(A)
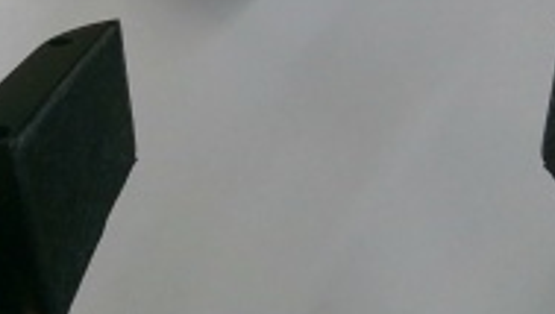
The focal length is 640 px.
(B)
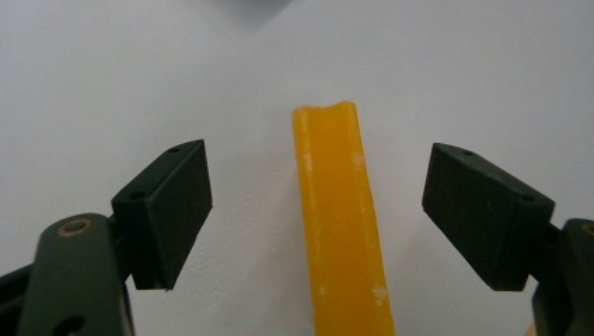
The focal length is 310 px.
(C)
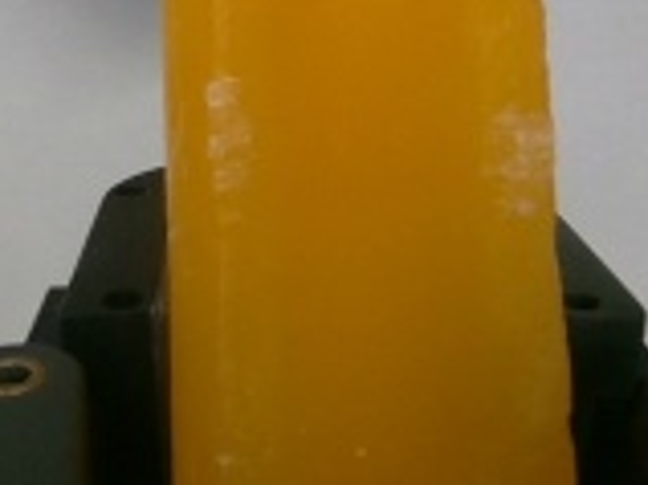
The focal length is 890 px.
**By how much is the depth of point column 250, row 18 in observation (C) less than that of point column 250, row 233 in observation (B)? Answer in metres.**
0.107 m

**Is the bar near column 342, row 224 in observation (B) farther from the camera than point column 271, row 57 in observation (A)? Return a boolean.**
false

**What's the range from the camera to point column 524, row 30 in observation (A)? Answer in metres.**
0.224 m

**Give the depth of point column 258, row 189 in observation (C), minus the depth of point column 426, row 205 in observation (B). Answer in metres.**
-0.031 m

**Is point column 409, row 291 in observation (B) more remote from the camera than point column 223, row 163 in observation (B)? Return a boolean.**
false

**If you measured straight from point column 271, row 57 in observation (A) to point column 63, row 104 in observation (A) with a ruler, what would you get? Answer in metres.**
0.155 m

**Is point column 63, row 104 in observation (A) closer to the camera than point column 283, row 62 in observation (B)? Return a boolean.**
true

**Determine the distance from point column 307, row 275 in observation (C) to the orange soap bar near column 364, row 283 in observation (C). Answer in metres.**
0.005 m

